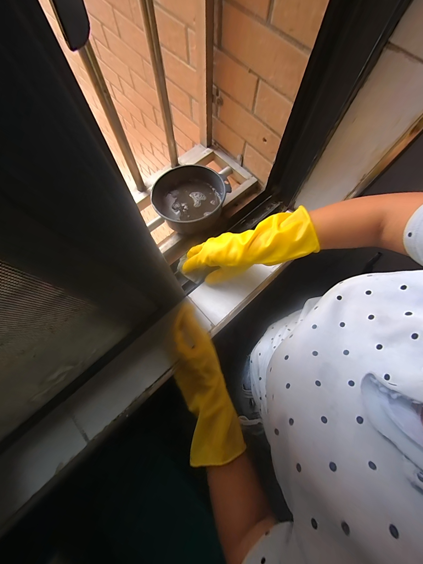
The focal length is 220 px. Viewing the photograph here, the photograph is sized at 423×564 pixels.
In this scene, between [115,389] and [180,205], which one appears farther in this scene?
[180,205]

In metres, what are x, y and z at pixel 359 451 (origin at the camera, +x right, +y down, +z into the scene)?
(0.106, 0.122, 0.159)

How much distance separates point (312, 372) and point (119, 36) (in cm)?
95.6

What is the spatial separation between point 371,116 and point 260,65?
212 millimetres

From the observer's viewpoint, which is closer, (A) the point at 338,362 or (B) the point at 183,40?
(A) the point at 338,362

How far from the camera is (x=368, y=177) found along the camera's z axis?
35.8cm

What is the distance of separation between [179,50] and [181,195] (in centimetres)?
31.8

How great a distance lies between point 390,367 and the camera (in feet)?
0.61

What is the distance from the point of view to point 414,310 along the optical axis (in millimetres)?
200

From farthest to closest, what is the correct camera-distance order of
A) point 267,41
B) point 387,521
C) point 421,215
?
point 267,41 → point 421,215 → point 387,521

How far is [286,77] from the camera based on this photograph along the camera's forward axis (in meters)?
0.36

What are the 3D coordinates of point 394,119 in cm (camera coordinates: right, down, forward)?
(24.2, -21.5, 29.2)

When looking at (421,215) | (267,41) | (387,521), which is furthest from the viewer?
(267,41)

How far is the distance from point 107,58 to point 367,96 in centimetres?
90.3

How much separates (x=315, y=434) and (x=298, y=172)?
0.51 m

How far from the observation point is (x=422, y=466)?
128 mm

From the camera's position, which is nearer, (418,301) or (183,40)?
(418,301)

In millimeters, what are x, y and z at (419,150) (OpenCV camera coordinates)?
(347, -218, 367)

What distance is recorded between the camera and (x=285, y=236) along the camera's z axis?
0.35 metres

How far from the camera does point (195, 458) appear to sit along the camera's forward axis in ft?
1.04

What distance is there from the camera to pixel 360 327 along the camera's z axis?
221 mm

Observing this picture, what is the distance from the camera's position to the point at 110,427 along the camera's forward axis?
39.0cm

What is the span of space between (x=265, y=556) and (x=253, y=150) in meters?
0.66
